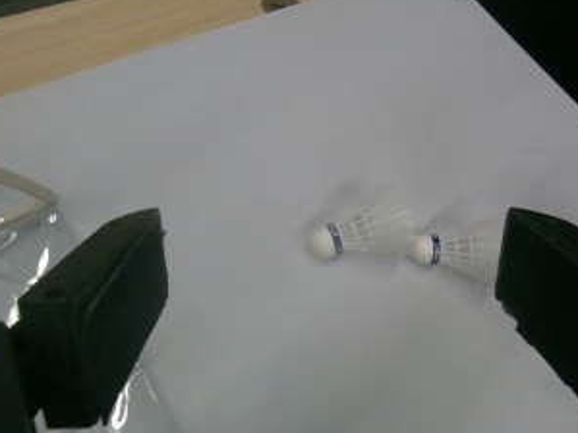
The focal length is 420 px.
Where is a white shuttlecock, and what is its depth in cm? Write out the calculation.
Position in the image: (370, 229)
Opposite edges: (330, 222), (411, 218)
Apparent size = sqrt((411 - 330)^2 + (222 - 218)^2) = 81 px
True size ≈ 6.4 cm
Distance from the camera = focal length * true size / apparent size = 420 * 6.4 / 81 = 33.2 cm
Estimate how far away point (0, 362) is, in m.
0.06
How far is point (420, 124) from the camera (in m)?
0.44
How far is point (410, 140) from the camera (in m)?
0.43
